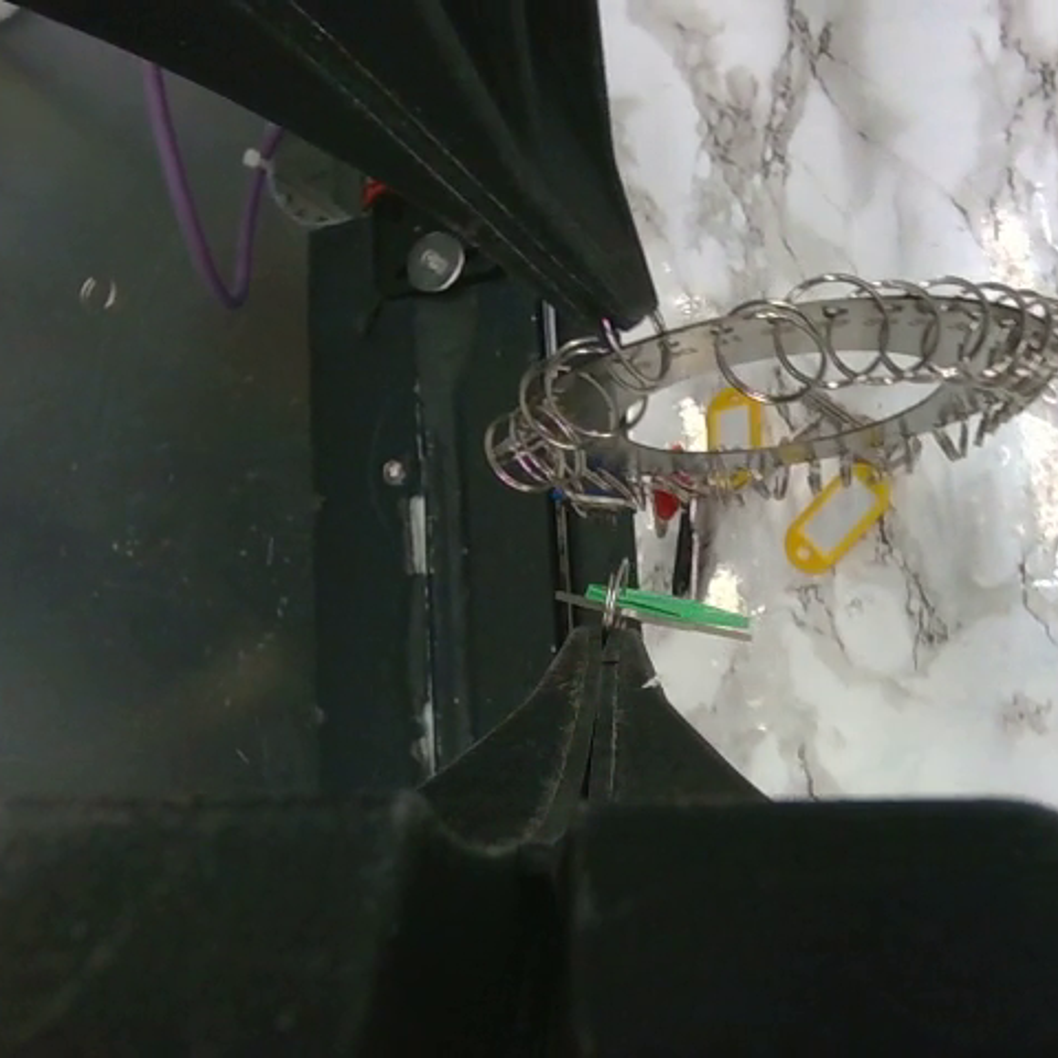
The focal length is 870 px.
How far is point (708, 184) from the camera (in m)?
0.374
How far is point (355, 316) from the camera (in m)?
0.424
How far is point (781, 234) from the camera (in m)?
0.359
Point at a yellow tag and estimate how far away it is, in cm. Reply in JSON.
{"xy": [840, 516], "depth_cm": 33.5}
